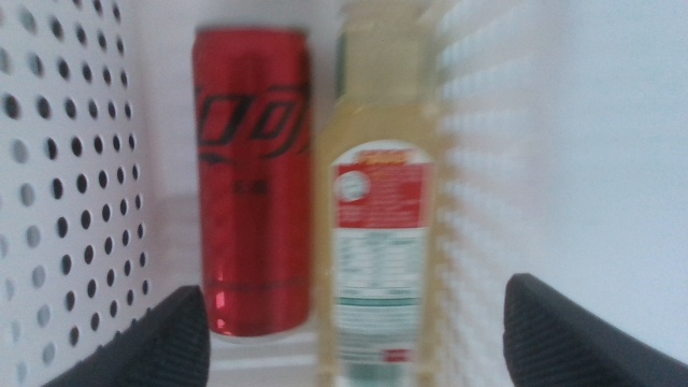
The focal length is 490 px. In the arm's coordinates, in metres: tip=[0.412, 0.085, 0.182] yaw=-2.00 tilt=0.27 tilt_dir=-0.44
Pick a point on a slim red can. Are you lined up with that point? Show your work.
Slim red can: pixel (252, 71)
Spot straight below the gripper: (354, 246)
Offset right in the picture ≈ -0.041 m
Offset up in the picture ≈ 0.075 m
Picture right, in the arm's axes = (cos(yaw), sin(yaw)) = (cos(-2.00), sin(-2.00)) = (-0.416, -0.909)
Picture up, in the arm's axes = (-sin(yaw), cos(yaw)) = (0.909, -0.416)
Move = offset right × picture right + offset up × picture up = -0.041 × (-0.416, -0.909) + 0.075 × (0.909, -0.416) = (0.085, 0.006) m
New position = tip + move = (0.412, 0.085) + (0.085, 0.006) = (0.497, 0.091) m
Length of the move = √(0.085² + 0.006²) = 0.085 m
Lined up (within 0.02 m)? 0.085 ≥ 0.02, so no
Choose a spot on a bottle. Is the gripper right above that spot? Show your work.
Bottle: pixel (376, 144)
Spot straight below the gripper: (354, 246)
Offset right in the picture ≈ 0.010 m
Offset up in the picture ≈ 0.043 m
Picture right, in the arm's axes = (cos(yaw), sin(yaw)) = (cos(-2.00), sin(-2.00)) = (-0.416, -0.909)
Picture up, in the arm's axes = (-sin(yaw), cos(yaw)) = (0.909, -0.416)
Move = offset right × picture right + offset up × picture up = 0.010 × (-0.416, -0.909) + 0.043 × (0.909, -0.416) = (0.035, -0.027) m
New position = tip + move = (0.412, 0.085) + (0.035, -0.027) = (0.447, 0.058) m
Length of the move = √(0.035² + (-0.027)²) = 0.044 m
Lined up (within 0.02 m)? 0.044 ≥ 0.02, so no
